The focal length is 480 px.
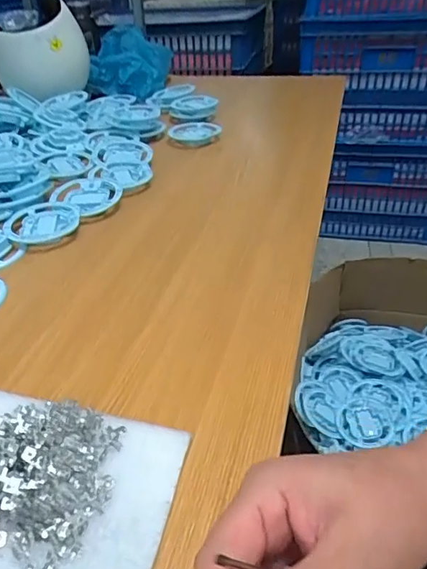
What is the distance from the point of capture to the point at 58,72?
115.6 centimetres

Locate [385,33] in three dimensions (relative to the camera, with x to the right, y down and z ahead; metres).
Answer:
(0.533, -0.779, 1.514)

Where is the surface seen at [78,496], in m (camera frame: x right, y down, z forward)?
(-0.091, 0.144, 0.325)

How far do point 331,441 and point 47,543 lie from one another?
742 mm

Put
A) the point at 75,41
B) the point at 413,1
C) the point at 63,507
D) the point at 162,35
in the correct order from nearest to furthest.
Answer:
the point at 63,507 < the point at 75,41 < the point at 413,1 < the point at 162,35

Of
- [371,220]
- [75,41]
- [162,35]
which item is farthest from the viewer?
[371,220]

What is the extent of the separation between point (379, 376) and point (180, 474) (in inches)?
32.90

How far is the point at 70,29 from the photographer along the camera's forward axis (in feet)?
3.722

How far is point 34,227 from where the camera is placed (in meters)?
0.667

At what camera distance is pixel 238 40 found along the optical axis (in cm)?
170.7

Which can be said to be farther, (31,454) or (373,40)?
(373,40)

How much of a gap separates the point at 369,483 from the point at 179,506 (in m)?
0.158

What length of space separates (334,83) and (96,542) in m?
1.496

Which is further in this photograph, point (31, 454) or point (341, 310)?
point (341, 310)

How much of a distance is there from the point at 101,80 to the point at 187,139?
0.473m

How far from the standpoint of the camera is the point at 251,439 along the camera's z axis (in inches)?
14.83

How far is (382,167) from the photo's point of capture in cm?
189.8

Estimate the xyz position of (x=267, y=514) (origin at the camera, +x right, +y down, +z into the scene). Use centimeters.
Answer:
(2.3, 9.8, 20.6)

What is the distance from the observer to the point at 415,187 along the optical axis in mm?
1949

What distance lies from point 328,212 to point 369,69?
1.995 ft

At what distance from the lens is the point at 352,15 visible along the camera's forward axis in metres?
1.469

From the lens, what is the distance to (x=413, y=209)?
2.023 m

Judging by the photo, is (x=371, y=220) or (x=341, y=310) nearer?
(x=341, y=310)
